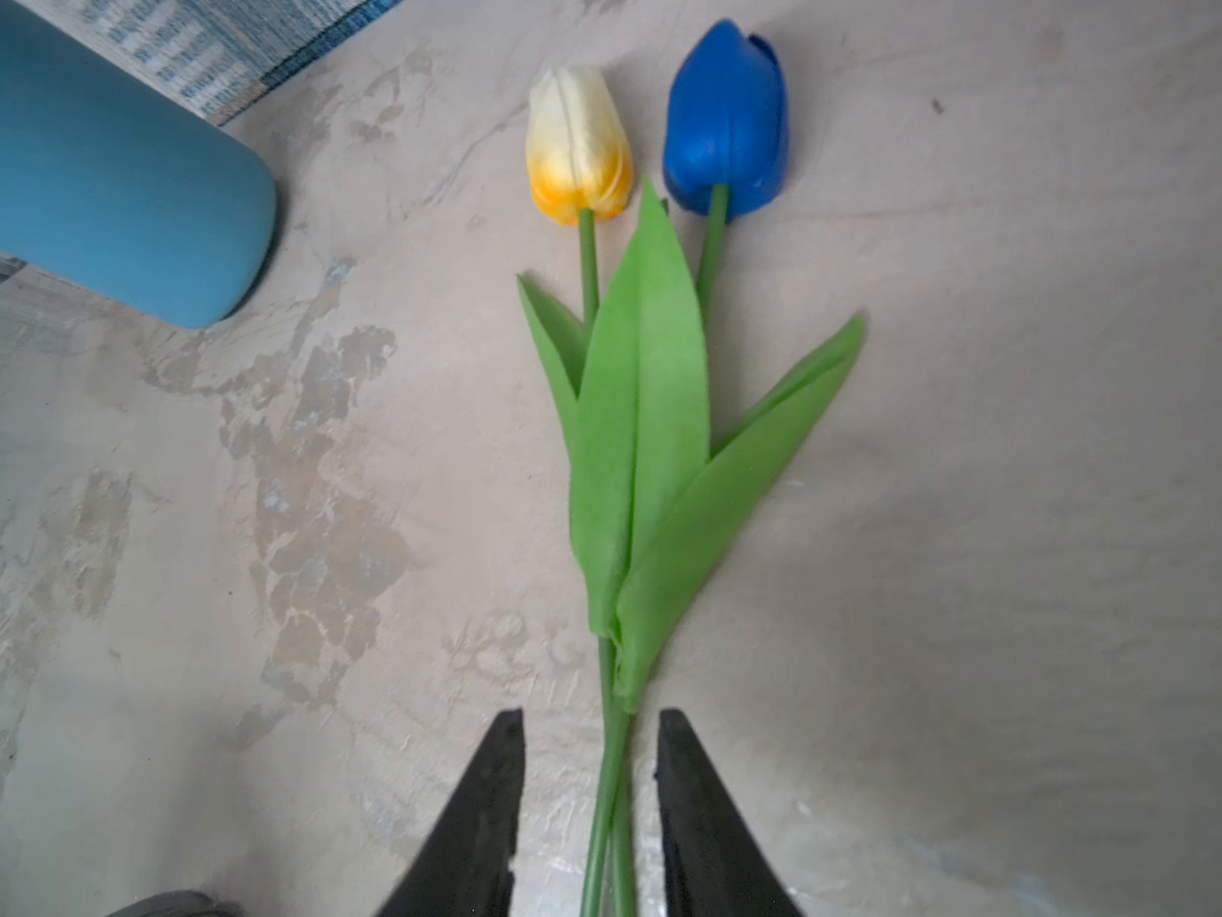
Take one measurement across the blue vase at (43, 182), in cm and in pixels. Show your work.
Physical size ≈ 8.7 cm
Edge pixels: (13, 254), (98, 56)
Apparent size = sqrt((98 - 13)^2 + (254 - 56)^2) = 215 px
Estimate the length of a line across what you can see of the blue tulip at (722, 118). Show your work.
Physical size ≈ 3.2 cm
Edge pixels: (668, 113), (787, 125)
Apparent size = sqrt((787 - 668)^2 + (125 - 113)^2) = 120 px
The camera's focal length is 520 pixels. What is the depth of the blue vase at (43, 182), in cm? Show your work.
Distance = focal length * physical size / apparent size = 520 * 8.7 / 215 = 21.0 cm
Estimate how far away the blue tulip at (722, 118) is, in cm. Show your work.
Distance = focal length * physical size / apparent size = 520 * 3.2 / 120 = 13.9 cm
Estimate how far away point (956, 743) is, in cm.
10.6
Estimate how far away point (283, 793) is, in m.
0.195
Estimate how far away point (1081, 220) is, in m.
0.114
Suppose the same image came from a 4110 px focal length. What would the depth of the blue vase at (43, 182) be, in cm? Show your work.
Distance = focal length * physical size / apparent size = 4110 * 8.7 / 215 = 166.3 cm
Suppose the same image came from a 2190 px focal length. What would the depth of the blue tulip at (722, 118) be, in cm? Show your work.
Distance = focal length * physical size / apparent size = 2190 * 3.2 / 120 = 58.4 cm
